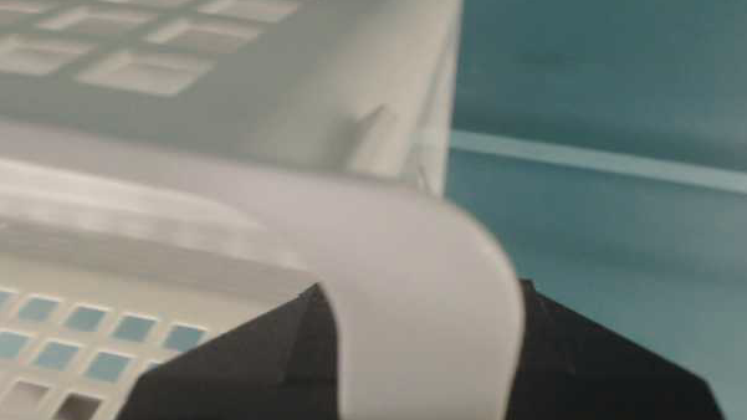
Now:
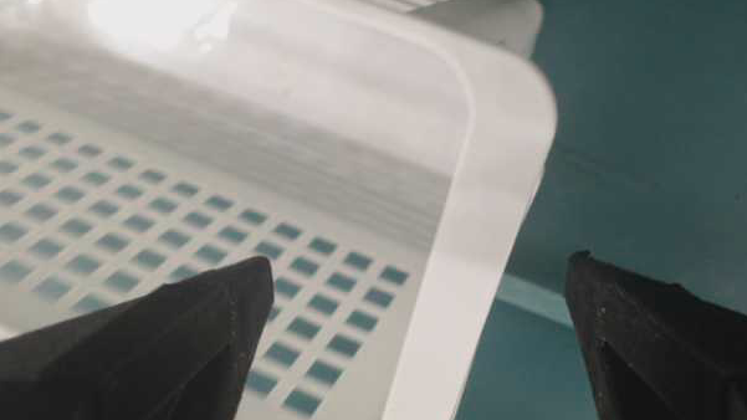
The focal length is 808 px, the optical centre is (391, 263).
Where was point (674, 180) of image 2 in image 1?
[624, 53]
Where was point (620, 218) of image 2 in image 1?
[598, 82]
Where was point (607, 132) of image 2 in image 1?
[582, 32]
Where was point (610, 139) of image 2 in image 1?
[585, 36]
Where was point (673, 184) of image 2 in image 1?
[624, 56]
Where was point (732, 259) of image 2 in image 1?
[664, 93]
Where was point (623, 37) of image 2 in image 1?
out of view
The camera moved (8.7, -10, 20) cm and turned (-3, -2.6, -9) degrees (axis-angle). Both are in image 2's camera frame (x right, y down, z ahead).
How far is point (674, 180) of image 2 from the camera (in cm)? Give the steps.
In image 1: (624, 53)
Lens distortion: small
Without the rotation = (624, 53) rotated by (3, 2.6, 9) degrees = (702, 47)
Disparity in y = 47 - 180 = -133 px
Pixels from centre = 47 - 263 = -216 px
Depth = (focal length * move down - pixels from centre * move ahead) / disparity = (808 * (-10) - (-216) * 20) / (-133) = (-8080 - (-4320)) / (-133) = -3760 / (-133) = 28.3 cm
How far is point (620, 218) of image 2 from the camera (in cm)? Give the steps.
In image 1: (598, 82)
Lens distortion: small
Without the rotation = (598, 82) rotated by (3, 2.6, 9) degrees = (670, 73)
Disparity in y = 73 - 218 = -145 px
Pixels from centre = 73 - 263 = -190 px
Depth = (focal length * move down - pixels from centre * move ahead) / disparity = (808 * (-10) - (-190) * 20) / (-145) = (-8080 - (-3800)) / (-145) = -4280 / (-145) = 29.5 cm
